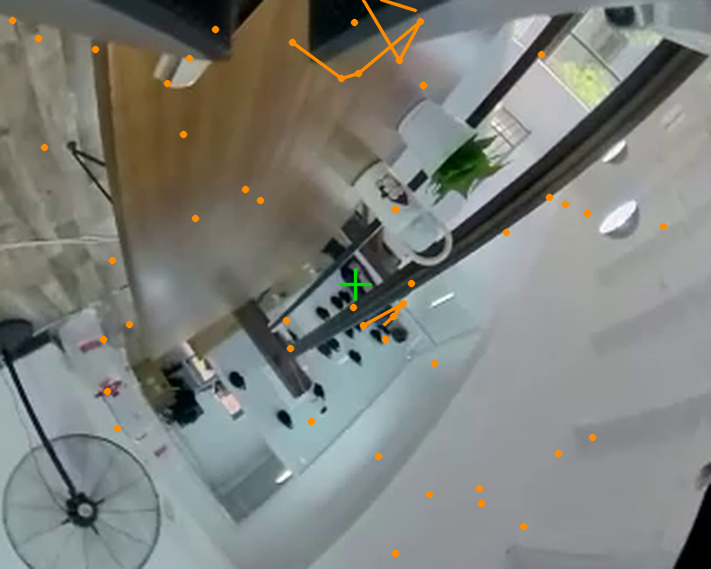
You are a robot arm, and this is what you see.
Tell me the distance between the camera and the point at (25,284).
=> I'd say 110 centimetres.
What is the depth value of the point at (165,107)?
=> About 16 centimetres.
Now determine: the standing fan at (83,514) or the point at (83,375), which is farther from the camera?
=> The point at (83,375).
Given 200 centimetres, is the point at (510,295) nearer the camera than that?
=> no
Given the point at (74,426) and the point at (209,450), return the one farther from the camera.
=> The point at (209,450), it's more distant.
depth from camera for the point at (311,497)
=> Somewhere near 377 centimetres.
